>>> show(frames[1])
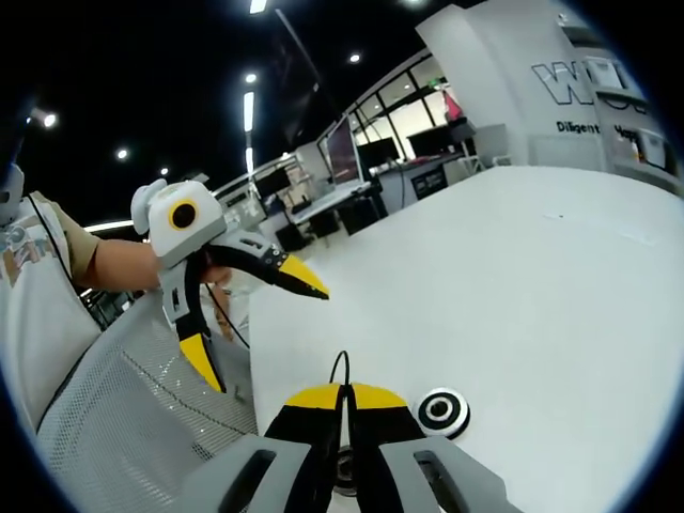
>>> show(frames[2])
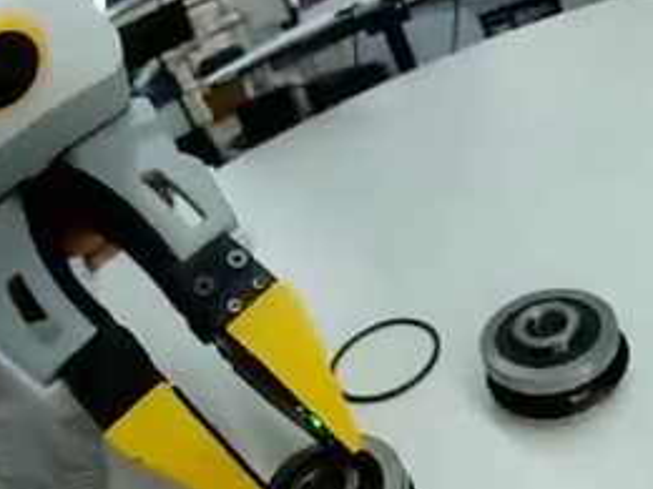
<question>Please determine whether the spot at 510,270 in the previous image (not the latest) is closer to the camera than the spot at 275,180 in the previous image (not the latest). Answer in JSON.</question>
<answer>{"result": true}</answer>
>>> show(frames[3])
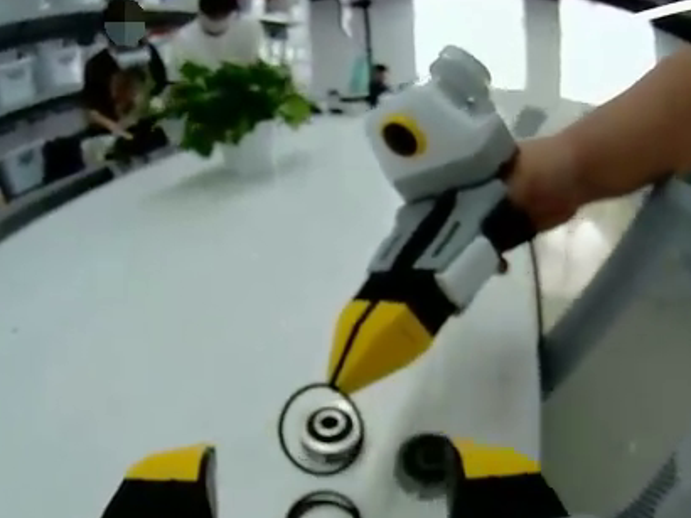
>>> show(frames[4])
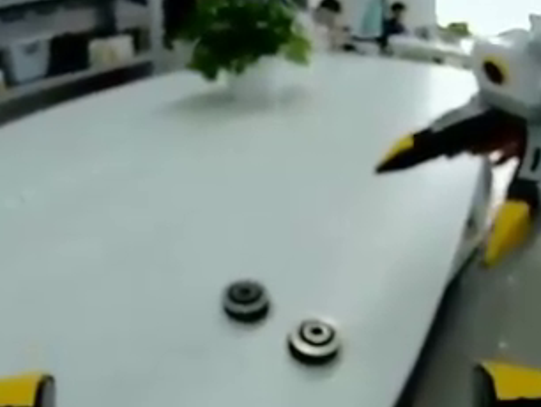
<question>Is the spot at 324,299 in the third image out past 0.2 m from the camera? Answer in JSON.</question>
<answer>{"result": true}</answer>
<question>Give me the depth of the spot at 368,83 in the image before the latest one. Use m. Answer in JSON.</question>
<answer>{"result_m": 1.963}</answer>
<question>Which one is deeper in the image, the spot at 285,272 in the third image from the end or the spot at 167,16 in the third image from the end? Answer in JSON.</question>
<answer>{"result": "spot at 167,16 in the third image from the end"}</answer>
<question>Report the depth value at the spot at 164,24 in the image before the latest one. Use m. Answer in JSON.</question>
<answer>{"result_m": 2.233}</answer>
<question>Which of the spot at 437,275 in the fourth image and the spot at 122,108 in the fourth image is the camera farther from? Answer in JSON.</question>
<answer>{"result": "spot at 122,108 in the fourth image"}</answer>
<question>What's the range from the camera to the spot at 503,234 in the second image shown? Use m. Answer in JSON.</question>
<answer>{"result_m": 0.234}</answer>
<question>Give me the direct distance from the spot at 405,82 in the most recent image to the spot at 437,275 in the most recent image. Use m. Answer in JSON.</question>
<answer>{"result_m": 1.077}</answer>
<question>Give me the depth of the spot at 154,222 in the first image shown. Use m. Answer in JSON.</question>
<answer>{"result_m": 0.136}</answer>
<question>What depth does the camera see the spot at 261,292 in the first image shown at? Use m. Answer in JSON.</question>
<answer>{"result_m": 0.534}</answer>
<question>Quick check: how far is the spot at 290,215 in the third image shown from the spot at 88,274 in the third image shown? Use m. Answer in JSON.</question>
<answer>{"result_m": 0.345}</answer>
